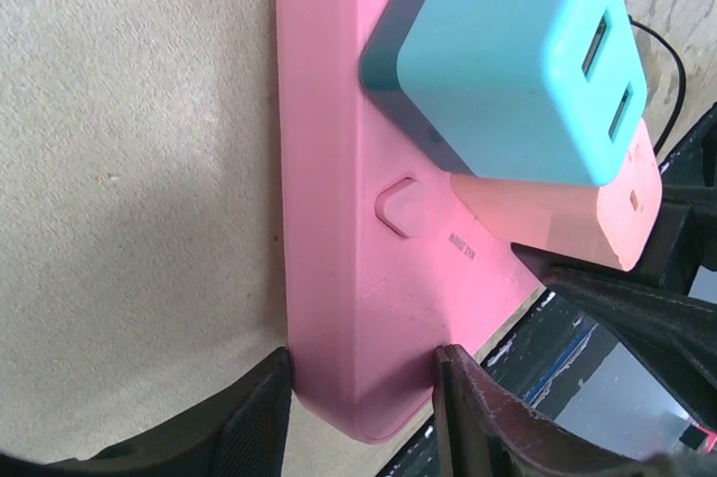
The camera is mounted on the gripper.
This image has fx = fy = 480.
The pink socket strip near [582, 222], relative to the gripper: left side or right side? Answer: Right
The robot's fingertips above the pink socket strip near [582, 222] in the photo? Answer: No
